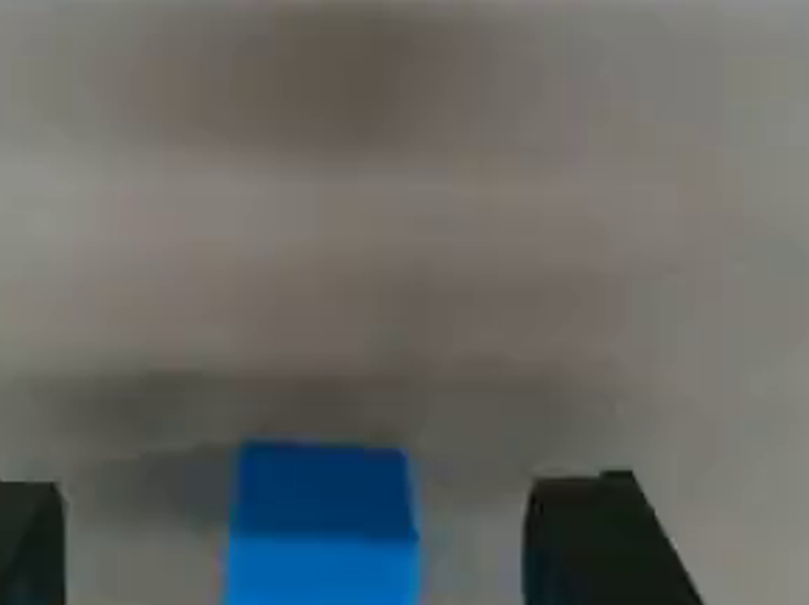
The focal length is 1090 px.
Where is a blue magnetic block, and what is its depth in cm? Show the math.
Pixel: (317, 567)
Edges: (223, 569), (419, 581)
Size in pixels = sqrt((419 - 223)^2 + (581 - 569)^2) = 196 px
Actual size: about 3.5 cm
Distance from the camera = focal length * actual size / size in pixels = 1090 * 3.5 / 196 = 19.5 cm
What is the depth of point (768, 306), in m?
0.226
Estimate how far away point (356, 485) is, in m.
0.214
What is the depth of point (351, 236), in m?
0.217
